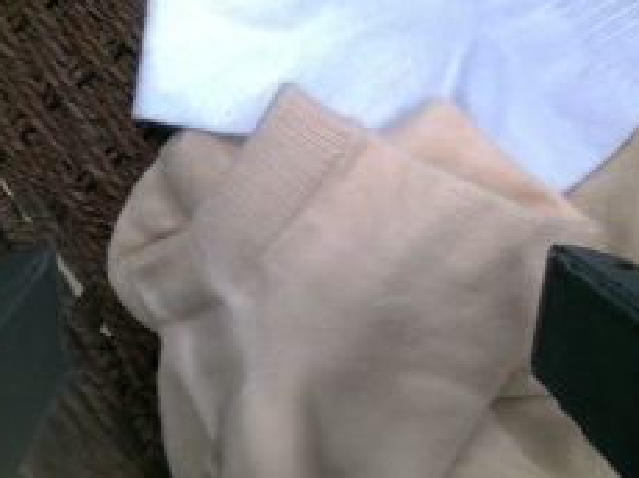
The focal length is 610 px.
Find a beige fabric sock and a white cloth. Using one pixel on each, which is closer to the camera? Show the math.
Beige fabric sock: pixel (329, 268), depth ≈ 11.6 cm
White cloth: pixel (540, 12), depth ≈ 13.7 cm
Comparison: 11.6 < 13.7
Answer: beige fabric sock
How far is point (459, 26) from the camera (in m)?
0.145
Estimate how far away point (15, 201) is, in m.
0.178
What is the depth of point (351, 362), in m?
0.117
